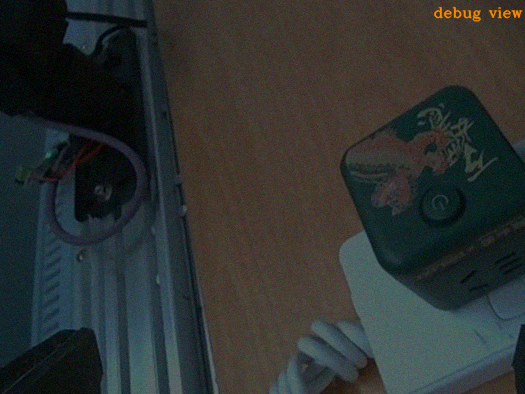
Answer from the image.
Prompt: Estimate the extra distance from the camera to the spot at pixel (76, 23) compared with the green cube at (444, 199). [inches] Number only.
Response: 17.3

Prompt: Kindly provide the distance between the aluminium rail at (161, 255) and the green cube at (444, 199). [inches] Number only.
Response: 9.6

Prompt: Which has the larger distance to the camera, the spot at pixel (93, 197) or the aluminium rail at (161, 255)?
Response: spot at pixel (93, 197)

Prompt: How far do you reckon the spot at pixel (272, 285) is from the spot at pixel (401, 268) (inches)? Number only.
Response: 5.7

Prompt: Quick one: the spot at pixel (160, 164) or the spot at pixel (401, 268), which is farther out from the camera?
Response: spot at pixel (160, 164)

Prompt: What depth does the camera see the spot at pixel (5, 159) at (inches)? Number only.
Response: 22.4

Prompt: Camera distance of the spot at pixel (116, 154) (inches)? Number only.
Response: 17.1

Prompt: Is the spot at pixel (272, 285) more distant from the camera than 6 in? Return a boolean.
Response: True

